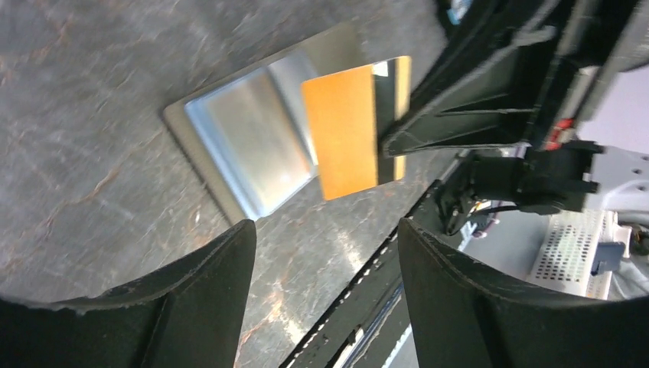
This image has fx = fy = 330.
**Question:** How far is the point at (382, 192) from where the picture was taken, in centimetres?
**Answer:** I'd estimate 36.1 cm.

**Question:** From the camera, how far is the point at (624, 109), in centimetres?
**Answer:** Around 57.8 cm.

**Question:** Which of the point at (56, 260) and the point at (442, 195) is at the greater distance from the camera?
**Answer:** The point at (442, 195) is more distant.

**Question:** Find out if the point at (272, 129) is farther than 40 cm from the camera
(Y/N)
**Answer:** N

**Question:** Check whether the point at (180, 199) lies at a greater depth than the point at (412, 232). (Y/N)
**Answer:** Y

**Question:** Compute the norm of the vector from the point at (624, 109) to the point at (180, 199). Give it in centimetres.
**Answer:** approx 73.0 cm

